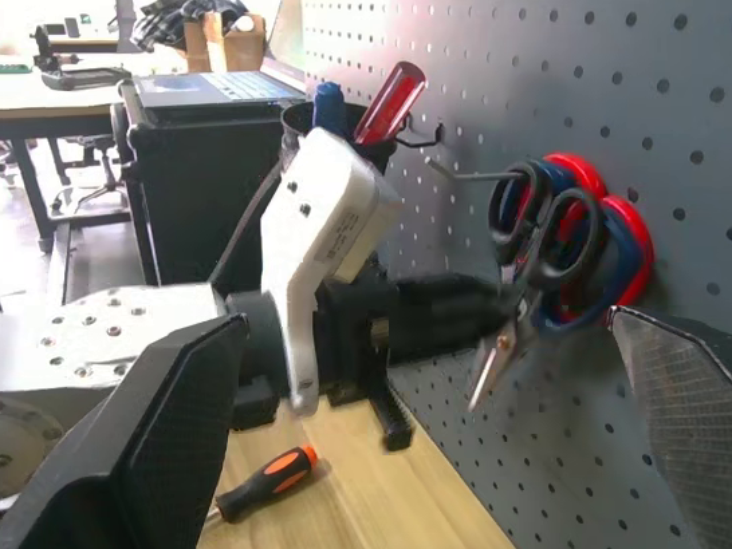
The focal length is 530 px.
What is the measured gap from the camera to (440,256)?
400 millimetres

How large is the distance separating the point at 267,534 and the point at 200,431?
351 mm

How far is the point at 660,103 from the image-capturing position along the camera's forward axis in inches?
8.35

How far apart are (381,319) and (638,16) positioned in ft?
0.540

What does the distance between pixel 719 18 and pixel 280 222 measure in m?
0.176

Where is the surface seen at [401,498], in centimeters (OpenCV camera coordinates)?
(2.8, 17.9, 41.6)

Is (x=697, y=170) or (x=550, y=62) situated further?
(x=550, y=62)

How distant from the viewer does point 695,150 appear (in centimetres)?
20.2

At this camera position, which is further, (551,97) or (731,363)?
(551,97)

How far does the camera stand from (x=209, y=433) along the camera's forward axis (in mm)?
86

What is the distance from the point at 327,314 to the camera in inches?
8.27

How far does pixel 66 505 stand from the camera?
0.058m

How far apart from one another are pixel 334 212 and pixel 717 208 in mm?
148

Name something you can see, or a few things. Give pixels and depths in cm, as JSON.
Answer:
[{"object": "black-and-orange screwdriver", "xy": [260, 482], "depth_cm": 41.2}]

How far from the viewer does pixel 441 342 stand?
244 millimetres

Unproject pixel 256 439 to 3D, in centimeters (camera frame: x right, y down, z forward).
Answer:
(-9.8, 14.9, 47.5)

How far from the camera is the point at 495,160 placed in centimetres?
31.7
